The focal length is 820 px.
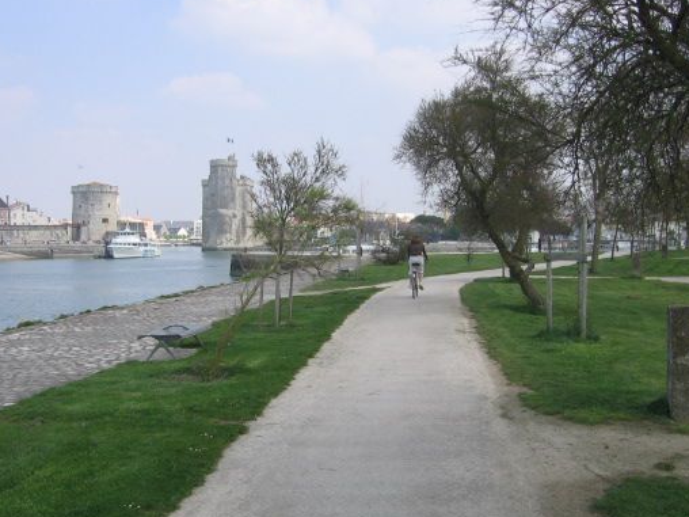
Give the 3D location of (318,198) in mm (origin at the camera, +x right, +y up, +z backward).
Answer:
(-606, 1361, -18709)

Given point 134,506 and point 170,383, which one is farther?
point 170,383

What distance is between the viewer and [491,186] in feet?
74.1

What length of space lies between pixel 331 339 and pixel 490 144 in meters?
7.57

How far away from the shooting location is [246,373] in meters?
11.4

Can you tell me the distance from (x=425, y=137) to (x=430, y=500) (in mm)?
17684

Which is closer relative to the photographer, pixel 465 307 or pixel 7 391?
pixel 7 391

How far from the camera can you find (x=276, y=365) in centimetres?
1196

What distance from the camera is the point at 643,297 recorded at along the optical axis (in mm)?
25843

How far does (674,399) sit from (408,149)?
16.6 meters

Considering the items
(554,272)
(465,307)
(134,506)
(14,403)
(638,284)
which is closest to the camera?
(134,506)

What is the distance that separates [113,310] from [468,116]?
15325 mm

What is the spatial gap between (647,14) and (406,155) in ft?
60.6

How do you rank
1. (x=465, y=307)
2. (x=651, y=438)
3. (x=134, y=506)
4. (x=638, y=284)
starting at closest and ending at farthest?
(x=134, y=506), (x=651, y=438), (x=465, y=307), (x=638, y=284)

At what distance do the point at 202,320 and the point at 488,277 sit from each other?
16504mm

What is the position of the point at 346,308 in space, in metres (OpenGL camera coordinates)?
(0.05, -1.33, -21.67)

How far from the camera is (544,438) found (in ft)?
24.9

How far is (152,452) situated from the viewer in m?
7.00

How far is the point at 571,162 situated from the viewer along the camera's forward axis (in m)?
8.18

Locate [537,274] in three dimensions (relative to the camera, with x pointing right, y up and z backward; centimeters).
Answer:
(942, -80, -3996)

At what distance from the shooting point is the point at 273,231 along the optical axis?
59.0ft

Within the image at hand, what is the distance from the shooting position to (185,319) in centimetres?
2472

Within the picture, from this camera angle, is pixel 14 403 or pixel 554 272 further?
pixel 554 272
